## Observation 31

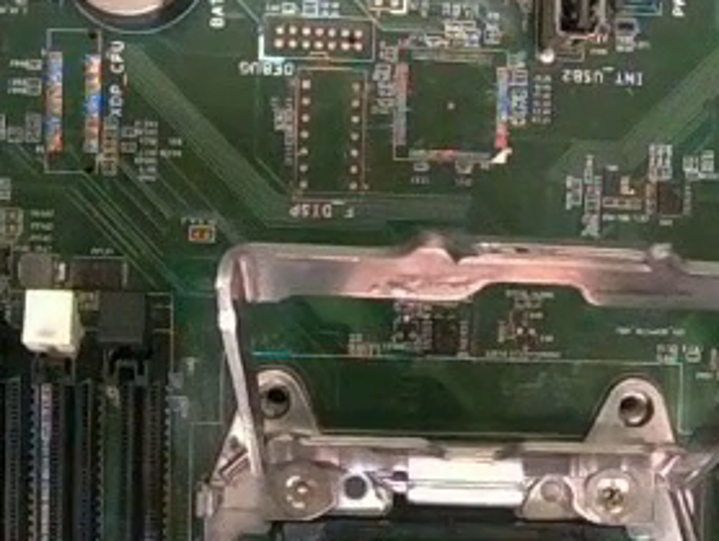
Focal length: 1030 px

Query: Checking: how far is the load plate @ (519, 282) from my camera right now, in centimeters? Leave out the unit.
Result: 16.4
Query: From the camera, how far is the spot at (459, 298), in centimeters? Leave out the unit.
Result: 16.2
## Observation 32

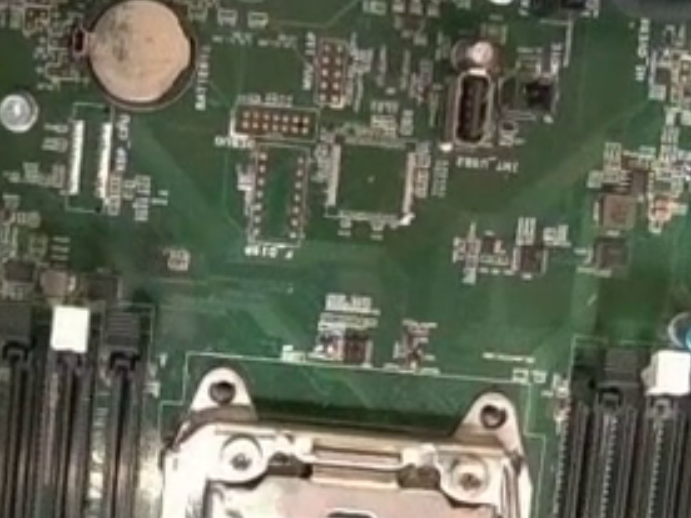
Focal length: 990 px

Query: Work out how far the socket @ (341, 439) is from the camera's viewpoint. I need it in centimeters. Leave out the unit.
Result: 20.1
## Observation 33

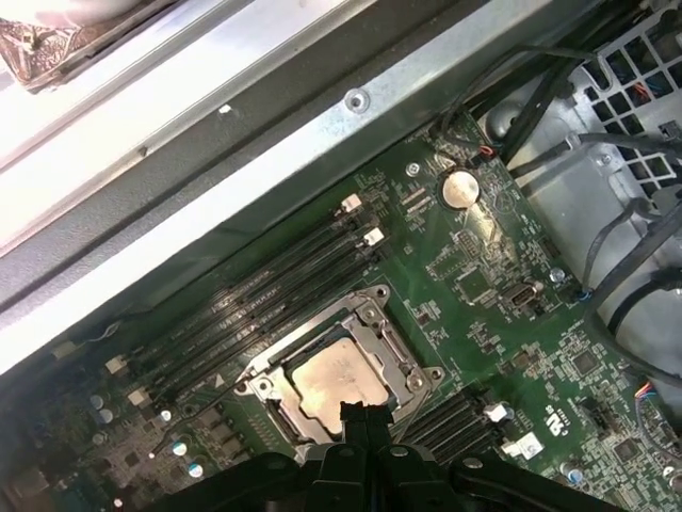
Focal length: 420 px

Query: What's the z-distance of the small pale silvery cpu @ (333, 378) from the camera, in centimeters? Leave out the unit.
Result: 23.2
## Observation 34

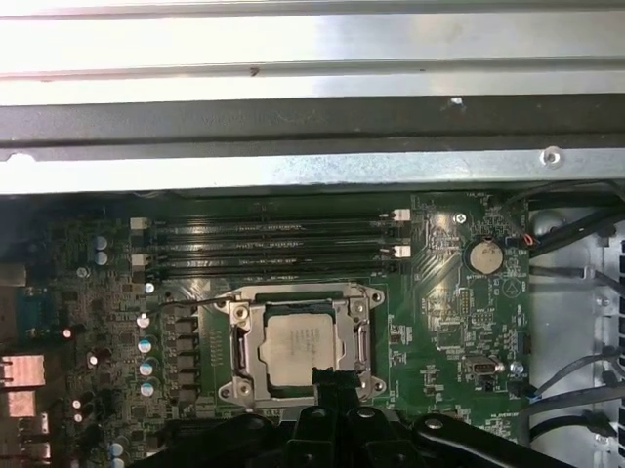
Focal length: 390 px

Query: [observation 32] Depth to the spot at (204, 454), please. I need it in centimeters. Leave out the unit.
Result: 20.2
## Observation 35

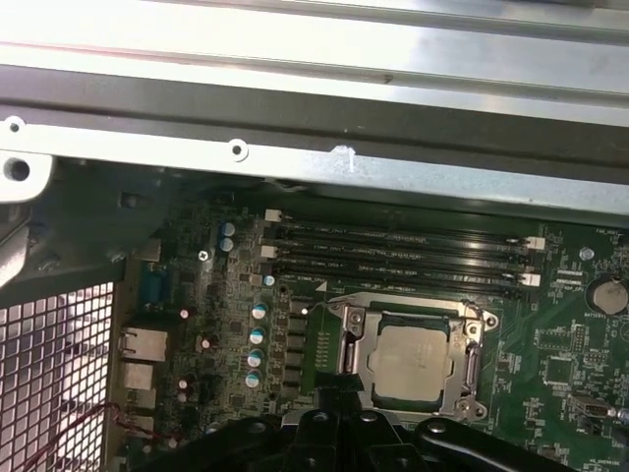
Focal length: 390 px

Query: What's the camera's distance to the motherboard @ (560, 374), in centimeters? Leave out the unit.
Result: 23.8
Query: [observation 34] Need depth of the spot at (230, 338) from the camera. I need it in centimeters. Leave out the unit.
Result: 23.1
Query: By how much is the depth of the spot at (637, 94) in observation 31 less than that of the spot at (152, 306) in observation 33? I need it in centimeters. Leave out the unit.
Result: 7.5
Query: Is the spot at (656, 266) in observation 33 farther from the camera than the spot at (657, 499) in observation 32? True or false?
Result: True.
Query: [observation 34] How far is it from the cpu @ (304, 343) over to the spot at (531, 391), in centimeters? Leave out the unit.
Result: 14.0
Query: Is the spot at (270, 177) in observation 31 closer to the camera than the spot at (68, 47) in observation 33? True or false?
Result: True.
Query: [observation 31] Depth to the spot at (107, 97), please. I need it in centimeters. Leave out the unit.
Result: 15.8
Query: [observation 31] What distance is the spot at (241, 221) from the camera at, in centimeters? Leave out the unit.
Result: 15.9
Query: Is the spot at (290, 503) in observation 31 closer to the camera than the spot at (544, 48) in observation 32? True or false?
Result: True.
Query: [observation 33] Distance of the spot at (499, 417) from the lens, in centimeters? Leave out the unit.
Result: 22.5
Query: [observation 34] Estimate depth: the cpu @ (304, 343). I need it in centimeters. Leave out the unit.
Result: 23.2
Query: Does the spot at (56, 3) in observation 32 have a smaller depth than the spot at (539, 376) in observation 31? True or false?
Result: False.
